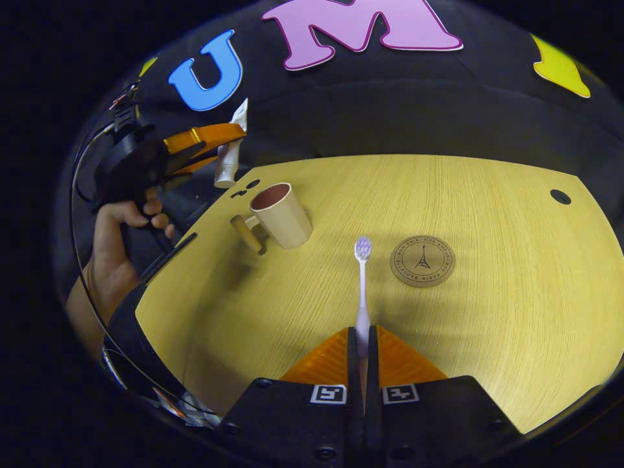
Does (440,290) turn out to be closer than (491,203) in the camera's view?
Yes

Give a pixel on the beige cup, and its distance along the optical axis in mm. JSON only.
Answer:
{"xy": [280, 214], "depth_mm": 324}

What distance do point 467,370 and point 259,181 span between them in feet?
2.31

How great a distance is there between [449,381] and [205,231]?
62.5 centimetres

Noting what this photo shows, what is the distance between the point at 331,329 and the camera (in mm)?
233

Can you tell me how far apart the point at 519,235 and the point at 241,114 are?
444 mm

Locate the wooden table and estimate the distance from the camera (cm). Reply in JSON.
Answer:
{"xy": [509, 325], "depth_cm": 13.4}

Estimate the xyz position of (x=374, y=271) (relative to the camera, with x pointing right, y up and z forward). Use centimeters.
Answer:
(8.4, -5.9, 27.3)

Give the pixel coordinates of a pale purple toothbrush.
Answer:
(362, 279)

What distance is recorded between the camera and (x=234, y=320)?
11.82 inches

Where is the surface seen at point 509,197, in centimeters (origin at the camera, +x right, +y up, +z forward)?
(36.2, 8.5, 25.3)

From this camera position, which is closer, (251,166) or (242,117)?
(242,117)

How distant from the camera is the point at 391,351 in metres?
0.10

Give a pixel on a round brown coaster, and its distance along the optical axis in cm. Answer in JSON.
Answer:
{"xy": [423, 260], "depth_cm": 24.8}

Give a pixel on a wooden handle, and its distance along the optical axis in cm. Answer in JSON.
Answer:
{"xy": [246, 233], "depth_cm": 34.6}

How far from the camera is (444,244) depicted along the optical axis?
0.25 m

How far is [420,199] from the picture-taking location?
1.121 ft

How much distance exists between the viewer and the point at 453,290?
0.667 feet

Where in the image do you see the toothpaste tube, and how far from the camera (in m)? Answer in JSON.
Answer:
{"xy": [229, 149], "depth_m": 0.218}

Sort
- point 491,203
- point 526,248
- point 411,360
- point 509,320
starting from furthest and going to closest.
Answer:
1. point 491,203
2. point 526,248
3. point 509,320
4. point 411,360

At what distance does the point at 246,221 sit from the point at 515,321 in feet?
1.39

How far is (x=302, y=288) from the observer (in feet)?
0.98

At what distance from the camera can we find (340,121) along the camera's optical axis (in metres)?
0.45
